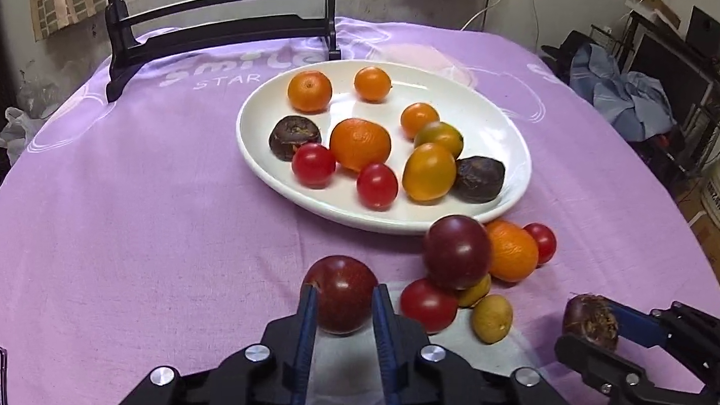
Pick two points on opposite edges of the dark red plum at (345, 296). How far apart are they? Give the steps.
Real size: about 4.0 cm
Opposite edges: (330, 255), (358, 329)
Size in pixels = sqrt((358 - 330)^2 + (329 - 255)^2) = 79 px
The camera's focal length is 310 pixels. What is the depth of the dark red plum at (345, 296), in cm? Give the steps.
Distance from the camera = focal length * real size / size in pixels = 310 * 4.0 / 79 = 15.7 cm
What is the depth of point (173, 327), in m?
0.157
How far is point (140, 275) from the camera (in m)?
0.175
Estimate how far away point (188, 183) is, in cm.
23.3
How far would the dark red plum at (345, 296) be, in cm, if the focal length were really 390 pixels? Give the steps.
Distance from the camera = focal length * real size / size in pixels = 390 * 4.0 / 79 = 19.7 cm
